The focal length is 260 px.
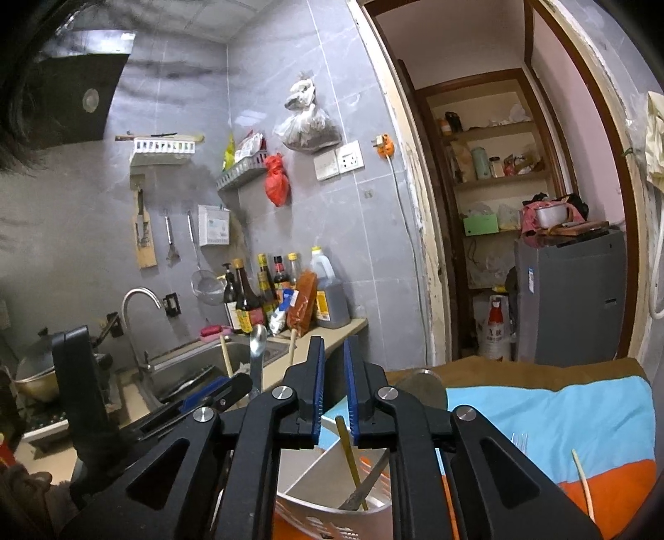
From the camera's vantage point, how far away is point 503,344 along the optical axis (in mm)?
1293

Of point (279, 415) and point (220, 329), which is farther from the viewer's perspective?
point (220, 329)

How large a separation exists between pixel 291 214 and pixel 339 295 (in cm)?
34.7

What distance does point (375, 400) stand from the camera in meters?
0.077

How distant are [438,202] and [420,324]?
0.367 metres

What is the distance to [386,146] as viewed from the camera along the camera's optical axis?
0.625 metres

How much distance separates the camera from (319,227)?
0.836m

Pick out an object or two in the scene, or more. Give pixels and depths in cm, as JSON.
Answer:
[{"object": "steel fork", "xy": [519, 441], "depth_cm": 18.6}]

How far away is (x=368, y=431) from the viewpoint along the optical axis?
0.067 m

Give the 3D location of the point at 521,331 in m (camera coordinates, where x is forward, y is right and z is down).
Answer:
(1.024, 0.990, 0.277)

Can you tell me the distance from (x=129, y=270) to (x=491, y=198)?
212.4cm

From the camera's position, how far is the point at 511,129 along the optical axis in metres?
1.265

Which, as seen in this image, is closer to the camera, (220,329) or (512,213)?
(220,329)

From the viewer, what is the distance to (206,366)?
74.9 cm

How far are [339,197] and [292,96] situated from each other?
383mm

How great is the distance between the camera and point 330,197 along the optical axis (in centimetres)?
78.6

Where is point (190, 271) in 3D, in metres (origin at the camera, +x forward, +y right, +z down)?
(0.864, -0.525, -0.021)

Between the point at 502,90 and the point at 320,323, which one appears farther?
the point at 502,90
